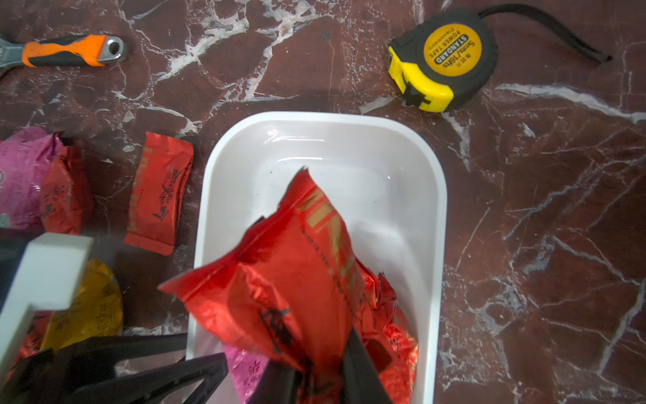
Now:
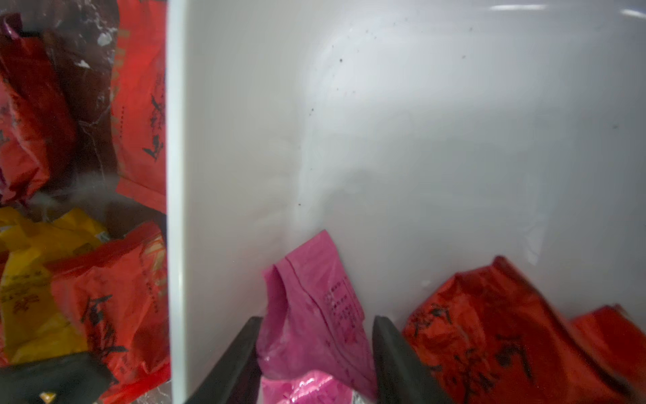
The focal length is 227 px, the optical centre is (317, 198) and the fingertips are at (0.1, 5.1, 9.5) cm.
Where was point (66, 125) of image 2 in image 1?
[89, 198]
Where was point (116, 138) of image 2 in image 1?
[133, 207]
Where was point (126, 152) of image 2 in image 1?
[138, 216]
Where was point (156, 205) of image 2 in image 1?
[156, 249]
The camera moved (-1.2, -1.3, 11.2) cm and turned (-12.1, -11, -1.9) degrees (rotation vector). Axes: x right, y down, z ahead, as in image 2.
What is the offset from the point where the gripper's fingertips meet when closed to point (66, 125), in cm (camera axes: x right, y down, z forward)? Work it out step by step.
Match in image 1: (89, 198)
Lens distortion: small
Corrected for the turn = (89, 198) rotated by (12.1, 11, 1.9) degrees = (160, 147)
Parallax in x = 160 − 66 = 94 px
Pixels from centre = 160 − 317 = -157 px
Depth = (focal length × move right − pixels from centre × move ahead) / parallax = (227 × (-1.2) − (-157) × 11.2) / 94 = (-272.4 − (-1758.4)) / 94 = 1486 / 94 = 15.8 cm
Right of the camera ≈ -17.5 cm
Down from the camera ≈ -4.8 cm
Offset = (right, down, depth) − fingertips = (-17.5, -4.8, 15.8) − (0.1, 5.1, 9.5) = (-17.6, -9.9, 6.3) cm
If I closed now, would that point be between the fingertips? no
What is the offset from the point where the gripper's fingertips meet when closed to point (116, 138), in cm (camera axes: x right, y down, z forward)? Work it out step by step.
Match in image 1: (133, 207)
Lens distortion: small
Corrected for the turn = (133, 207) rotated by (12.1, 11, 1.9) degrees = (195, 156)
Parallax in x = 195 − 116 = 79 px
Pixels from centre = 195 − 317 = -122 px
Depth = (focal length × move right − pixels from centre × move ahead) / parallax = (227 × (-1.2) − (-122) × 11.2) / 79 = (-272.4 − (-1366.4)) / 79 = 1094 / 79 = 13.8 cm
Right of the camera ≈ -12.2 cm
Down from the camera ≈ -3.5 cm
Offset = (right, down, depth) − fingertips = (-12.2, -3.5, 13.8) − (0.1, 5.1, 9.5) = (-12.3, -8.6, 4.3) cm
If I closed now, would that point be between the fingertips? no
